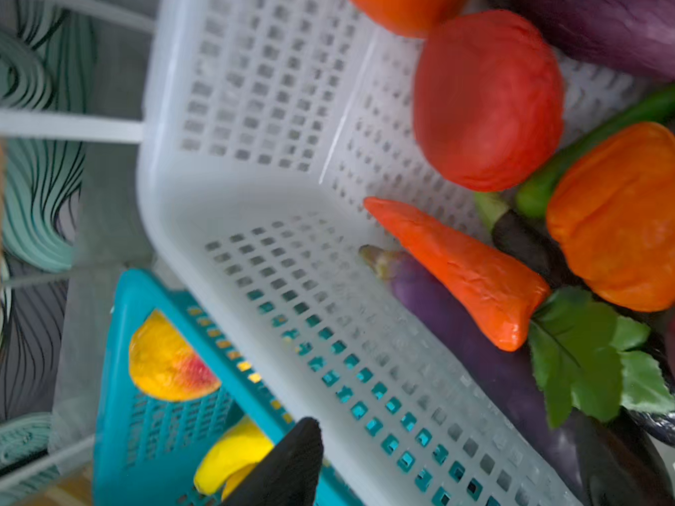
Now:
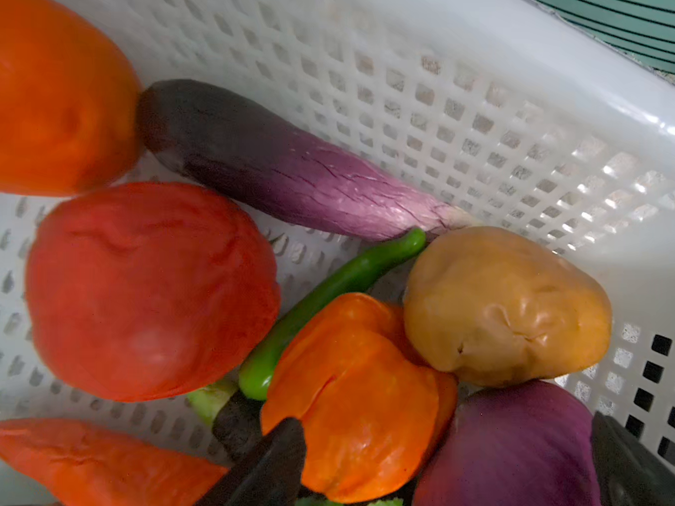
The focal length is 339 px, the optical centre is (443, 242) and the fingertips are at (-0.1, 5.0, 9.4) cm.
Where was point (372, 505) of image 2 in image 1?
[624, 317]
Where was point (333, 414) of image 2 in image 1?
[627, 212]
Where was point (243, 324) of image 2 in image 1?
[543, 138]
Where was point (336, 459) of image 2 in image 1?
[619, 251]
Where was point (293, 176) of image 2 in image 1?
out of view
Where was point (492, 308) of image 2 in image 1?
out of view
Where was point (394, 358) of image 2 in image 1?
out of view
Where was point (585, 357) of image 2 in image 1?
out of view
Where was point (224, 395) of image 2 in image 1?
[504, 207]
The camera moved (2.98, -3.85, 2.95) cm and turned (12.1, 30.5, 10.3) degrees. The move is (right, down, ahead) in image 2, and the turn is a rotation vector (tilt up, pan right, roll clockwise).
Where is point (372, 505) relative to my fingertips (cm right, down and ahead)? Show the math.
Same point in image 1: (624, 317)
Lens distortion: small, but non-square pixels can throw off triangulation
Estimated depth ≈ 12.9 cm
Right of the camera ≈ -2.8 cm
Down from the camera ≈ 9.4 cm
From the fingertips = (right, down, depth) − fingertips = (-2.8, 9.4, 12.9) − (-0.1, 5.0, 9.4) = (-2.7, 4.4, 3.5) cm
Between the fingers? no
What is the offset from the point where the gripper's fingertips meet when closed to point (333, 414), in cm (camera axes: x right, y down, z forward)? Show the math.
Same point in image 1: (627, 212)
Lens distortion: small, but non-square pixels can throw off triangulation
Estimated depth ≈ 11.2 cm
Right of the camera ≈ -3.7 cm
Down from the camera ≈ 5.3 cm
From the fingertips = (right, down, depth) − fingertips = (-3.7, 5.3, 11.2) − (-0.1, 5.0, 9.4) = (-3.6, 0.3, 1.8) cm
Between the fingers? maybe
